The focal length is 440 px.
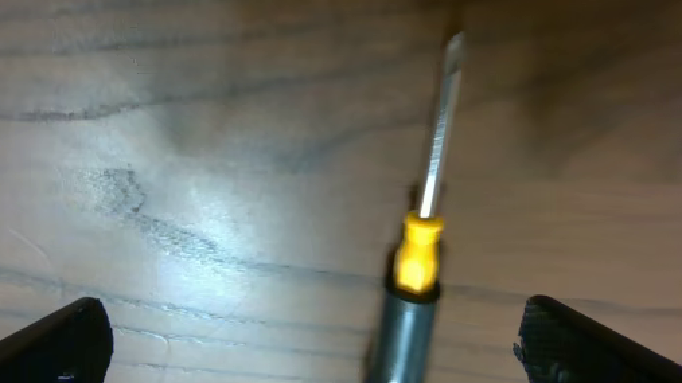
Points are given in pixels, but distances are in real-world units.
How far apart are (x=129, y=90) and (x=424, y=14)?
0.079m

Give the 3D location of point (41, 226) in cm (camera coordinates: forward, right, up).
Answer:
(12.8, -9.3, -1.1)

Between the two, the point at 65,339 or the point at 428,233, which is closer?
the point at 65,339

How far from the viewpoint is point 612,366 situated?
0.236ft

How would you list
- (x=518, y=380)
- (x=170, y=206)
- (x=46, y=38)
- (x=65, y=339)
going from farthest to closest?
1. (x=518, y=380)
2. (x=170, y=206)
3. (x=46, y=38)
4. (x=65, y=339)

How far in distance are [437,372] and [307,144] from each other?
0.106 m

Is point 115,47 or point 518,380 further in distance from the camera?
point 518,380

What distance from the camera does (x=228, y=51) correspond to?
0.109 meters

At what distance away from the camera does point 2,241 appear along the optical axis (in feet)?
0.425

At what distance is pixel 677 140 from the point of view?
0.133 m

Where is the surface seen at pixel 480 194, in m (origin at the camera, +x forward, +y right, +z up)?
(0.136, 0.042, -0.001)

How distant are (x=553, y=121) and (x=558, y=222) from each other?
3.5 cm

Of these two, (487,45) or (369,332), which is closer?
(487,45)

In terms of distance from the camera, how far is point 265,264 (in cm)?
14.2

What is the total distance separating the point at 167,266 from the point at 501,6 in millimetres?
123

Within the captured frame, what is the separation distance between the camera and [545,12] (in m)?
0.112

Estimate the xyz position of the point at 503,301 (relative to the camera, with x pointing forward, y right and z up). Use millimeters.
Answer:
(157, 56, -38)

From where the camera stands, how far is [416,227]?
12.7cm

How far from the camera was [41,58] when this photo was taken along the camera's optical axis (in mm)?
105

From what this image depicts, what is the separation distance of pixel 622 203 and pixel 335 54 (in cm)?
10.1

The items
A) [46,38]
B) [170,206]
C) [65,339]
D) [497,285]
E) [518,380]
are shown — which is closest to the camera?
[65,339]

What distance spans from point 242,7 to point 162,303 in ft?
0.330

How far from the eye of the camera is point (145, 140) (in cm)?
11.8
